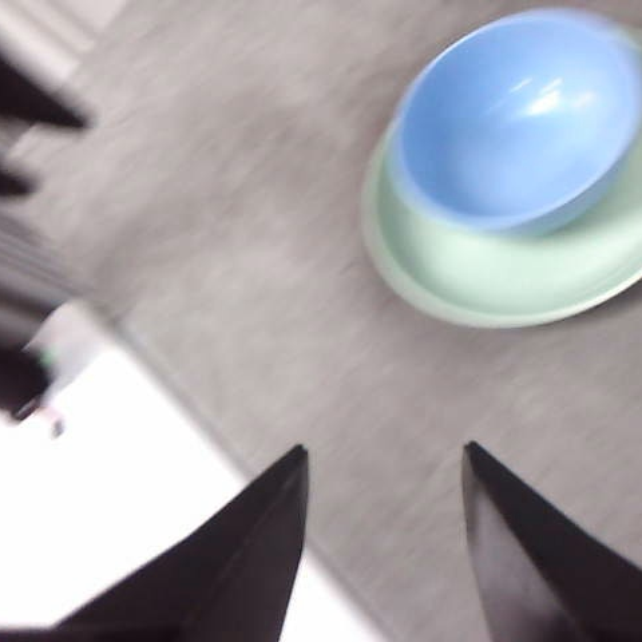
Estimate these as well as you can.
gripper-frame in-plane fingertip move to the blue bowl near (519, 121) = 0.085 m to the right, 0.051 m up
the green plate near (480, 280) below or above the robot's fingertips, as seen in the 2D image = above
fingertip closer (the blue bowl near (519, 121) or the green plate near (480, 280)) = green plate
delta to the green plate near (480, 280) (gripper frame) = 0.058 m to the right, 0.036 m down, 0.239 m forward
